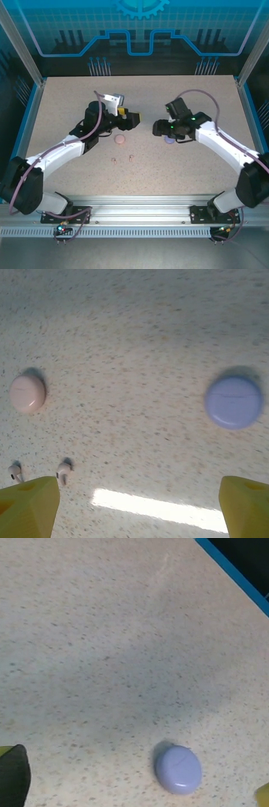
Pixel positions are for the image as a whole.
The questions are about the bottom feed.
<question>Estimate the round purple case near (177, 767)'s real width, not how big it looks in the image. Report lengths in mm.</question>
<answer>50 mm</answer>
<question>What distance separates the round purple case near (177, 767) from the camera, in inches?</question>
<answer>13.1 in</answer>
